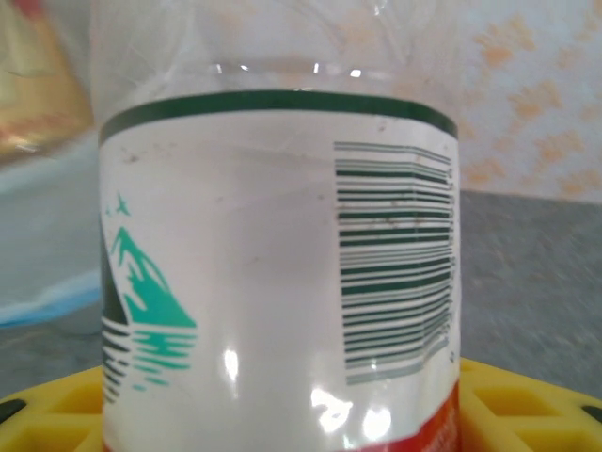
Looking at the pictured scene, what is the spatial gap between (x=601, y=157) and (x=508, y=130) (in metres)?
0.145

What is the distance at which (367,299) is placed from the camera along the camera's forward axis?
0.186 feet

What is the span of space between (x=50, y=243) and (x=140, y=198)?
0.213 meters

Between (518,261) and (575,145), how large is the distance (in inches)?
6.57

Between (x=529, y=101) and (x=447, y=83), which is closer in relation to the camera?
(x=447, y=83)

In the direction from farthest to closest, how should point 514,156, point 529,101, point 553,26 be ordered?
1. point 514,156
2. point 529,101
3. point 553,26

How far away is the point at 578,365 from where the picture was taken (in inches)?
16.77

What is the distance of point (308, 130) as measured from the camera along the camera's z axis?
0.056 metres

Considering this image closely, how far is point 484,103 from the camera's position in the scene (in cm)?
43.8

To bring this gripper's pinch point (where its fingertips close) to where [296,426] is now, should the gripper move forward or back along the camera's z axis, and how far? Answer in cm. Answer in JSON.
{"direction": "back", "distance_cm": 4.2}

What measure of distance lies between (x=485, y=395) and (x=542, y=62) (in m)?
0.445

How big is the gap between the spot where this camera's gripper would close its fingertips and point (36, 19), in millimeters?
234

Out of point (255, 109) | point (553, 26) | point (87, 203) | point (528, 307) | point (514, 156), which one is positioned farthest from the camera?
point (514, 156)

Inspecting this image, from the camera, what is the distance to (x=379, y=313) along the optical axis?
57 millimetres

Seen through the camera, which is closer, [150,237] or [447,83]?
[150,237]

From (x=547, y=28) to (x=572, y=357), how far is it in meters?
0.364

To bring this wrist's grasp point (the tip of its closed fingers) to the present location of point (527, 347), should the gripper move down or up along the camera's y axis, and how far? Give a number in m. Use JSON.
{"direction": "down", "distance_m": 0.108}

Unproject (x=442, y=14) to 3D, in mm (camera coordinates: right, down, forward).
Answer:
(141, -204, 353)

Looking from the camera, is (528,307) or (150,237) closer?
(150,237)

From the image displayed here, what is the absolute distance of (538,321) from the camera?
452 millimetres

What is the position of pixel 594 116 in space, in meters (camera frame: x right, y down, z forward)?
(0.358, -0.133, 0.441)

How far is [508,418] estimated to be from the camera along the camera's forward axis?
0.197ft

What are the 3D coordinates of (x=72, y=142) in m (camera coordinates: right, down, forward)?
(-0.114, -0.043, 0.188)

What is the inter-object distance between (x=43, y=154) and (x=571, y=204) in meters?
0.663

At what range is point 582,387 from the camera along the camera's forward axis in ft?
1.355

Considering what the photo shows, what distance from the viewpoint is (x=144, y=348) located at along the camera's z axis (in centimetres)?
5.4

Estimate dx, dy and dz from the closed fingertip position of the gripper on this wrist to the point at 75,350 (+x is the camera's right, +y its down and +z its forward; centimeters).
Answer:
(-23.9, 9.8, 30.1)
